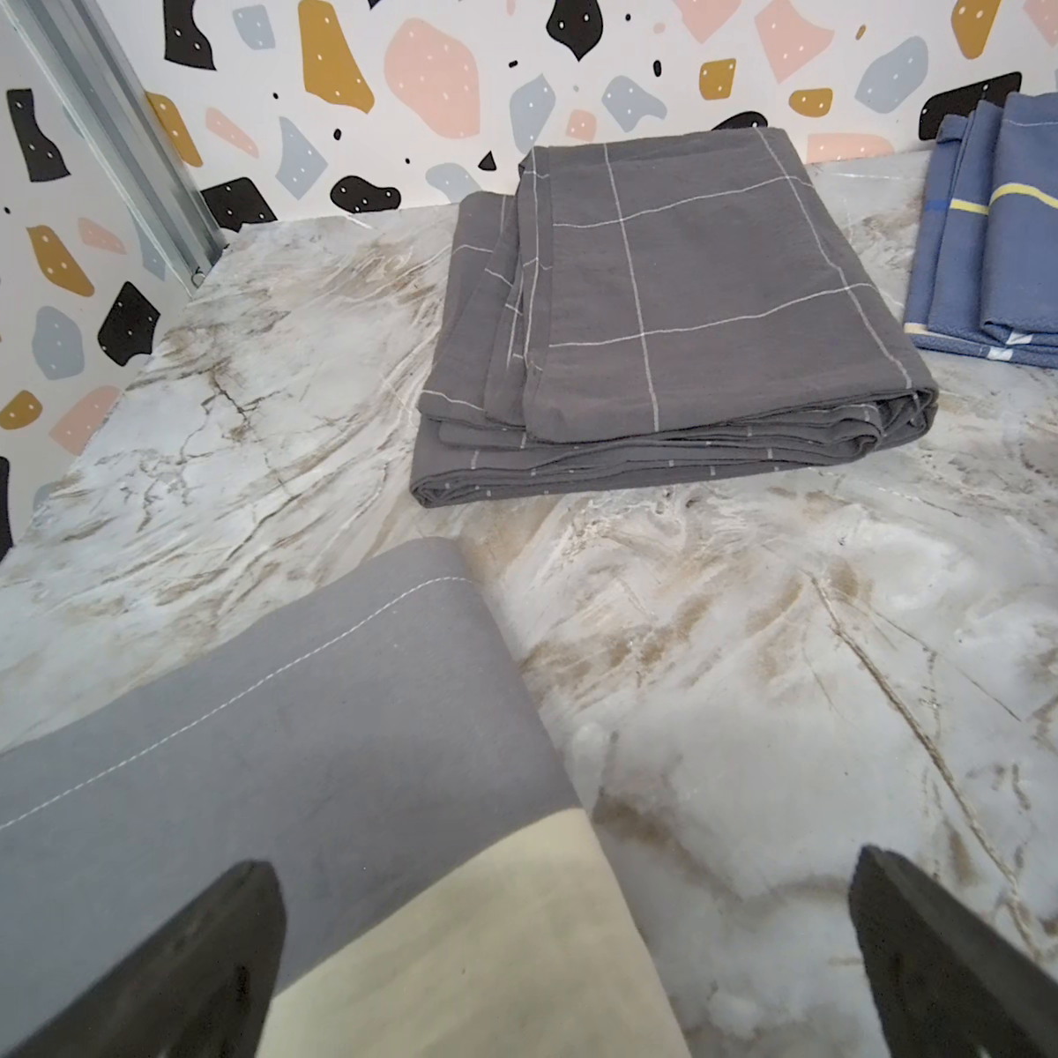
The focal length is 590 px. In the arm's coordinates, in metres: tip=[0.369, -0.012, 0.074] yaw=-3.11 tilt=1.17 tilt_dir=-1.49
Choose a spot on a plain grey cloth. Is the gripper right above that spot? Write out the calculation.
Plain grey cloth: at (144, 778)
Where the gripper would land: (596, 924)
Error right in the image ~ -0.141 m
Error up in the image ~ 0.042 m
Image right, in the arm's axes = (cos(yaw), sin(yaw)) = (cos(-3.11), sin(-3.11)) = (-1.000, -0.032)
Image up, in the arm's axes = (-sin(yaw), cos(yaw)) = (0.032, -1.000)
Move = error right * image right + error up * image up = -0.141 * (-1.000, -0.032) + 0.042 * (0.032, -1.000) = (0.142, -0.037) m
New position = tip + move = (0.369, -0.012) + (0.142, -0.037) = (0.511, -0.049) m
Distance to move = sqrt(0.142**2 + (-0.037)**2) = 0.147 m
Lined up (within 0.02 m)? 0.147 >= 0.02, so no
